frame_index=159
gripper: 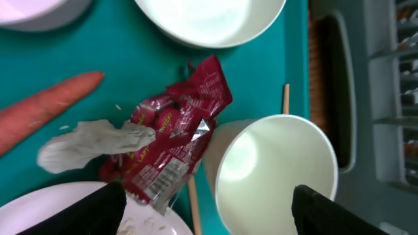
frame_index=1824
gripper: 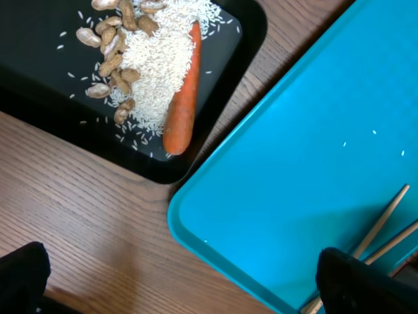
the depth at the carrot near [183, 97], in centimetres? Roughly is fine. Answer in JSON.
{"result_cm": 27}
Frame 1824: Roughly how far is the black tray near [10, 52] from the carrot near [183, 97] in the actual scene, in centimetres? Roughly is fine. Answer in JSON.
{"result_cm": 17}
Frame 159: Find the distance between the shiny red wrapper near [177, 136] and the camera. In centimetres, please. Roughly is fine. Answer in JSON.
{"result_cm": 16}
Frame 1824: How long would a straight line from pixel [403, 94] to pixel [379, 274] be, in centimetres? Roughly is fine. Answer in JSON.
{"result_cm": 33}
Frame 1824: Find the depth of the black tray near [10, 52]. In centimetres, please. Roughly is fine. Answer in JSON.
{"result_cm": 25}
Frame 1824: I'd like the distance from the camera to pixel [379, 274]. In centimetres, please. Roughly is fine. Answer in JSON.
{"result_cm": 8}
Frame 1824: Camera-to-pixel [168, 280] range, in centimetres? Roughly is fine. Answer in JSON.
{"result_cm": 36}
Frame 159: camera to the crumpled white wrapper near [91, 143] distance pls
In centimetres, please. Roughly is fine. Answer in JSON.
{"result_cm": 15}
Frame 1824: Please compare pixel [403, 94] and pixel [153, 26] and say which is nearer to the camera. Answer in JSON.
{"result": "pixel [153, 26]"}
